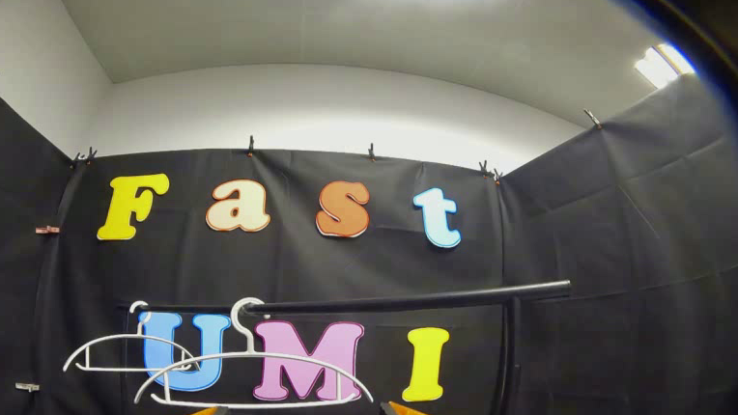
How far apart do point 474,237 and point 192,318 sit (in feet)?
3.78

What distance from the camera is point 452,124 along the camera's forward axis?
2167 millimetres

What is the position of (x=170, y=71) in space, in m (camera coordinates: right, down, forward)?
(-1.491, -1.397, 1.966)

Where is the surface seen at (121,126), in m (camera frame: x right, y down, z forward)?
(-1.495, -0.701, 1.465)

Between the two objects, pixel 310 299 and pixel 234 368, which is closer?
pixel 234 368

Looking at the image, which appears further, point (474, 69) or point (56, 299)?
point (474, 69)

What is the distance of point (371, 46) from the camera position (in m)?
2.18

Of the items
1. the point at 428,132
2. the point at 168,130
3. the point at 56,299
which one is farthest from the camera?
the point at 428,132

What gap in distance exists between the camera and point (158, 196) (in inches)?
38.46

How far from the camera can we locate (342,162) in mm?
1299

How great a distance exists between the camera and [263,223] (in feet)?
3.42

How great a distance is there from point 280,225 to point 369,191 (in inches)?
15.49

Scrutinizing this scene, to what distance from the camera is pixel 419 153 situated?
4.983 ft

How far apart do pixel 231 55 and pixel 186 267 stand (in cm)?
204.1

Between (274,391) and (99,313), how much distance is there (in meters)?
0.68

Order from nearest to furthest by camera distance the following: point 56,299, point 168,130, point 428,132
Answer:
1. point 56,299
2. point 168,130
3. point 428,132

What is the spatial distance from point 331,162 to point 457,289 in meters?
0.76

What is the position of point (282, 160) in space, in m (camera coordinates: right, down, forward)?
(-0.340, -0.225, 1.221)

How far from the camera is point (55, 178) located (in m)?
0.81

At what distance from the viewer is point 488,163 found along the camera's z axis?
5.389ft

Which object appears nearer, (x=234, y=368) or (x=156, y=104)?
(x=234, y=368)

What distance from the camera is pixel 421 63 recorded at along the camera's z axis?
2.38 meters

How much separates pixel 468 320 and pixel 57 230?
5.416 ft
